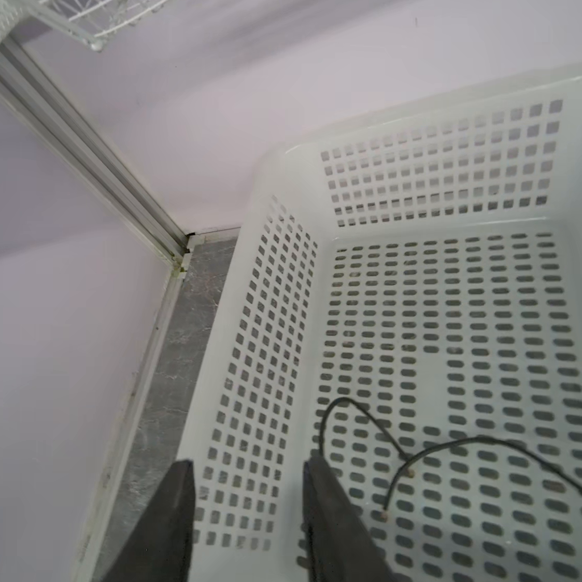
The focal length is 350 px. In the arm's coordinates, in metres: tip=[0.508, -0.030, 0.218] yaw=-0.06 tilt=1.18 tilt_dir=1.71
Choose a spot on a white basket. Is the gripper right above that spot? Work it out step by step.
White basket: pixel (482, 268)
Spot straight below the gripper: (366, 536)
Gap right in the image ≈ 0.131 m
Gap up in the image ≈ 0.162 m
Image right, in the arm's axes = (cos(yaw), sin(yaw)) = (cos(-0.06), sin(-0.06)) = (0.998, -0.060)
Image up, in the arm's axes = (-sin(yaw), cos(yaw)) = (0.060, 0.998)
Move = gap right × image right + gap up × image up = 0.131 × (0.998, -0.060) + 0.162 × (0.060, 0.998) = (0.140, 0.154) m
Goal = tip + move = (0.508, -0.030) + (0.140, 0.154) = (0.648, 0.124) m
Distance to move = √(0.140² + 0.154²) = 0.208 m
Lined up (within 0.02 m)? 0.208 ≥ 0.02, so no
